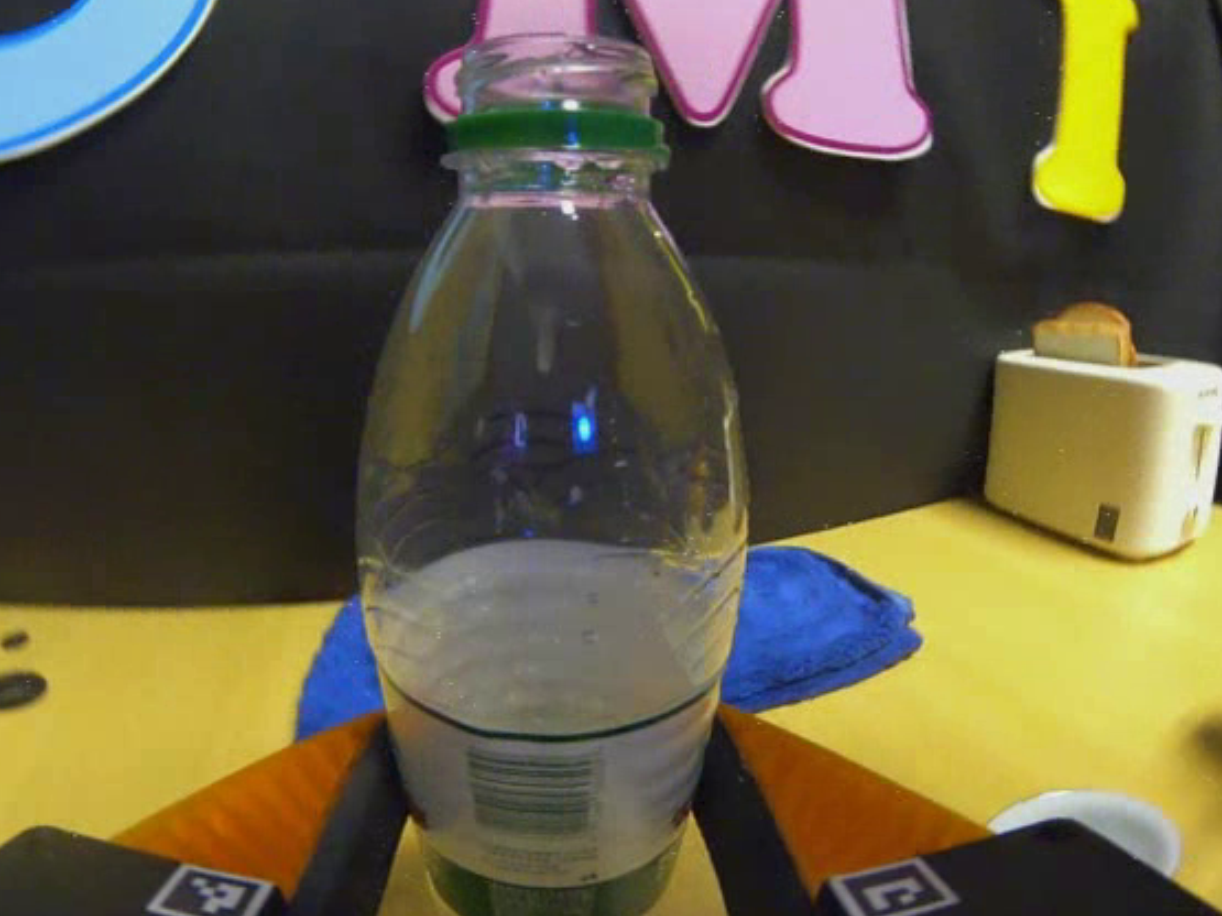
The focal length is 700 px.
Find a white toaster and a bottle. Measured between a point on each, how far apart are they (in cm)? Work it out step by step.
White toaster: pixel (1102, 430), depth ≈ 41.8 cm
Bottle: pixel (553, 441), depth ≈ 8.6 cm
Offset in the image plane ≈ 44.7 cm
Depth offset = 41.8 - 8.6 = 33.2 cm
Straight-line distance = sqrt(offset in the image plane^2 + depth offset^2) = sqrt(44.7^2 + 33.2^2) = 55.7 cm
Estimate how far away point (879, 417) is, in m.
0.496
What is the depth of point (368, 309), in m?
0.366
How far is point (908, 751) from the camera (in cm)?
26.0
